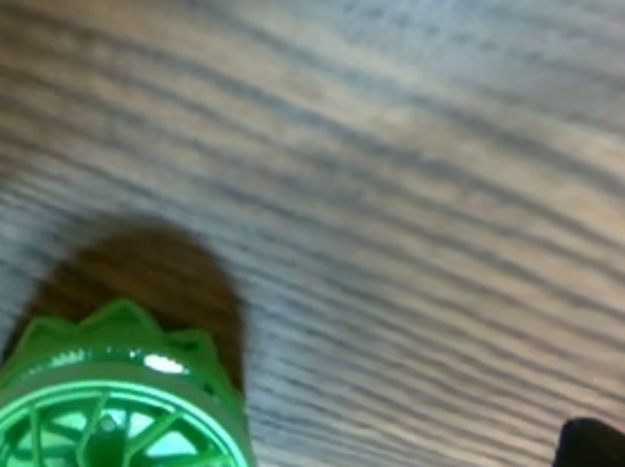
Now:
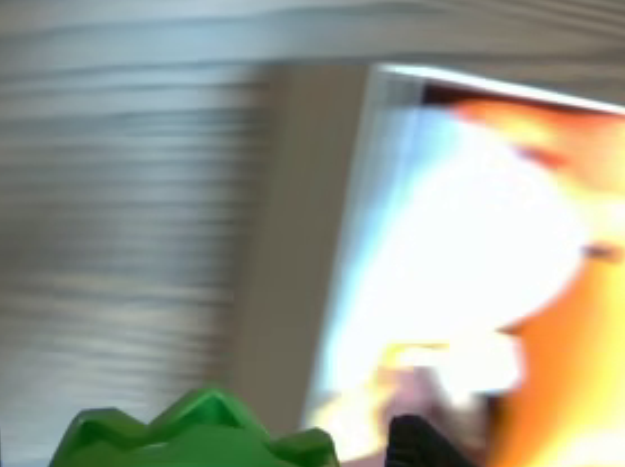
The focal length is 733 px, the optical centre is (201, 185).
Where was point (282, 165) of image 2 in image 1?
out of view
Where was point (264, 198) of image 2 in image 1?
out of view
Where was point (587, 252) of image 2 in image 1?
out of view
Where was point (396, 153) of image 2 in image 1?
out of view
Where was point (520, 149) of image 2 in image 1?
out of view
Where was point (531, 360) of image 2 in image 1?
out of view
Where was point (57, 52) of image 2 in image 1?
out of view
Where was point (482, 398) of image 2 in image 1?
out of view
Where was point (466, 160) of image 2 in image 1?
out of view
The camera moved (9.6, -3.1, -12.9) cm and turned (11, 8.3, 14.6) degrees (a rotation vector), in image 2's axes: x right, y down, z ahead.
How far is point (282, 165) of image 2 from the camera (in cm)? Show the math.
In image 1: out of view, so can't triangulate
Depth by eye: about 24.4 cm
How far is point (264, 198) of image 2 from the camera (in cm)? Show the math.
In image 1: out of view, so can't triangulate
Depth by eye: about 25.8 cm
